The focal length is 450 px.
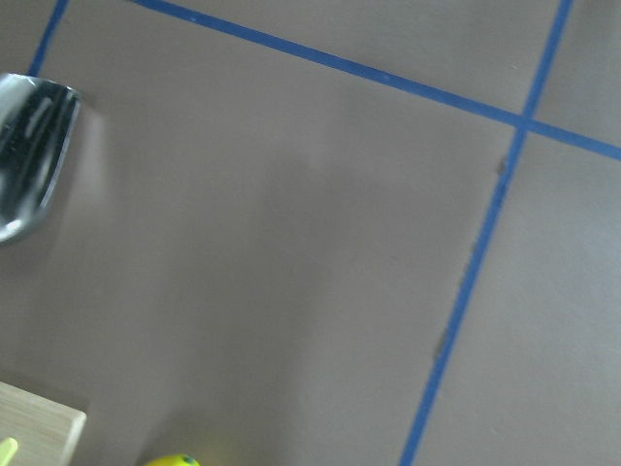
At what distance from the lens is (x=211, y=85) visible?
0.380m

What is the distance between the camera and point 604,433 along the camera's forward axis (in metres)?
0.362

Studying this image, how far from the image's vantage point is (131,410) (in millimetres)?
370

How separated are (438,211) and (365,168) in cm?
7.0

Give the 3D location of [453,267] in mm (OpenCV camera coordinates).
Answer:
(117, 30, 369)

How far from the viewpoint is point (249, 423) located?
36.7cm

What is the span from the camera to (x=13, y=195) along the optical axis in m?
0.372

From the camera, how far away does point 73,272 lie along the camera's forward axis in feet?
1.234

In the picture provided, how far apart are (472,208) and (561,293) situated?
10.0 cm

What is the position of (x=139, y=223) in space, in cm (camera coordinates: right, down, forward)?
(-14.5, -0.6, 37.6)

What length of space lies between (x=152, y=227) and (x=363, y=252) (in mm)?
177

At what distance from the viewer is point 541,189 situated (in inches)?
14.56

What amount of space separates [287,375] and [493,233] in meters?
0.205

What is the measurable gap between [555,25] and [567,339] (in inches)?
10.28

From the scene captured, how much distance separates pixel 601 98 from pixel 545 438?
283mm

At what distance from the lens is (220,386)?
14.52 inches

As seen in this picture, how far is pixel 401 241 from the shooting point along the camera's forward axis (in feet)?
1.215

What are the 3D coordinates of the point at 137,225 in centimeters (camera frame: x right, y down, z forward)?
(-14.6, -0.5, 37.6)
